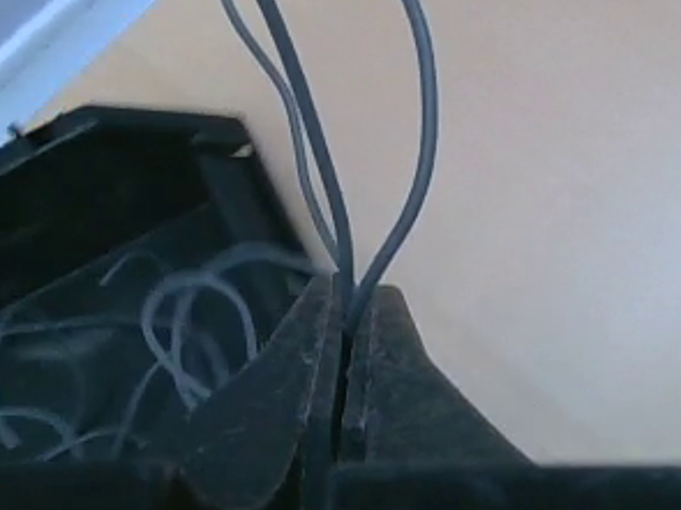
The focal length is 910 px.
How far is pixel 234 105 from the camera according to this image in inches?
13.94

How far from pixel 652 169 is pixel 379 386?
10.02 inches

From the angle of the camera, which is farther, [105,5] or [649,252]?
[105,5]

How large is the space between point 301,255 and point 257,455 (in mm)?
221

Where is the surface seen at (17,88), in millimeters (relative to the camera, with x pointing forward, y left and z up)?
(383, 136, 70)

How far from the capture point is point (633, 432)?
299mm

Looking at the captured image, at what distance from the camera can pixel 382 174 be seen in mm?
337

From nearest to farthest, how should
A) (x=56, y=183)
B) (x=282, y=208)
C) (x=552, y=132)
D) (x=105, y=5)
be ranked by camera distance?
(x=56, y=183) < (x=282, y=208) < (x=552, y=132) < (x=105, y=5)

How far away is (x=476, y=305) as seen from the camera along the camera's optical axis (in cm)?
31.8

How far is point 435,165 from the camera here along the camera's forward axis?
0.335 meters

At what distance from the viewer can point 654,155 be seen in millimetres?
325

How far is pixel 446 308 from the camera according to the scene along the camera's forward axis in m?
0.319

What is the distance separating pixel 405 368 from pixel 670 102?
26.3 cm

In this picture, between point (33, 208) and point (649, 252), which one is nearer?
point (33, 208)

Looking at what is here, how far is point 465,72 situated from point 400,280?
0.282 ft

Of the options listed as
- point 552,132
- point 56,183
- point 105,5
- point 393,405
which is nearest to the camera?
point 393,405

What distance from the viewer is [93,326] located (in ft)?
1.095

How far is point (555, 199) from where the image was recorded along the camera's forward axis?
1.067ft

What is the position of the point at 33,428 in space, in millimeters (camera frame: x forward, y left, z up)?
(326, 107, -60)

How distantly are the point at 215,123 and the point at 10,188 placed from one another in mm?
68

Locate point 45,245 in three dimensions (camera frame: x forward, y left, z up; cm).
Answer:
(31.6, 10.1, 0.4)

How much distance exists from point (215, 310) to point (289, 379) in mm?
232

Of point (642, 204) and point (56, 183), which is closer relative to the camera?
point (56, 183)
